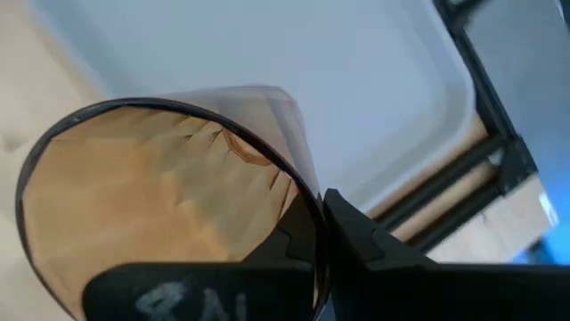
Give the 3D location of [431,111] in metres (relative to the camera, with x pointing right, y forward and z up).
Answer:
(0.193, 0.373, 0.066)

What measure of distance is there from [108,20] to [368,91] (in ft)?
0.98

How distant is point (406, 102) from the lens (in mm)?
367

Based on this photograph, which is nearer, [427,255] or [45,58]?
[45,58]

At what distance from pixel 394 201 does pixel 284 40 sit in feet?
0.80

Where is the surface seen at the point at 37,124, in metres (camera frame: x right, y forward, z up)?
(-0.254, 0.296, 0.039)

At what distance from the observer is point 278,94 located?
0.34 meters

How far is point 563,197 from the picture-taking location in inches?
16.86

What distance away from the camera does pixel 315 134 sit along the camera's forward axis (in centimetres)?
35.0

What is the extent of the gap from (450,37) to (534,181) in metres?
0.24

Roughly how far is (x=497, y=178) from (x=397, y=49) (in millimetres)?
220

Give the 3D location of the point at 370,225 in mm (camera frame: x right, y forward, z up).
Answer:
(23, 77, -17)

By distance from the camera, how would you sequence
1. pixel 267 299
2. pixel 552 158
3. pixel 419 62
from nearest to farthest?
pixel 267 299 < pixel 419 62 < pixel 552 158

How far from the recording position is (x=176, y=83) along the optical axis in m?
0.32

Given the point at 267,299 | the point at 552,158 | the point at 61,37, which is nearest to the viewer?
the point at 267,299

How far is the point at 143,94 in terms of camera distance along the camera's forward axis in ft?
1.02

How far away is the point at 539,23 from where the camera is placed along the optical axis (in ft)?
1.26

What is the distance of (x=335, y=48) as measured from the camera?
34.2 cm

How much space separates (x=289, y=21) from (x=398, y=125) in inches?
7.30

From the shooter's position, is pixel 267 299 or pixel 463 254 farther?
pixel 463 254

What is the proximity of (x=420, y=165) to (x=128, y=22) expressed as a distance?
1.259 feet

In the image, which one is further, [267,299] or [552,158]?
[552,158]

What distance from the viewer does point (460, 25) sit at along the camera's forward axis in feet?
1.16
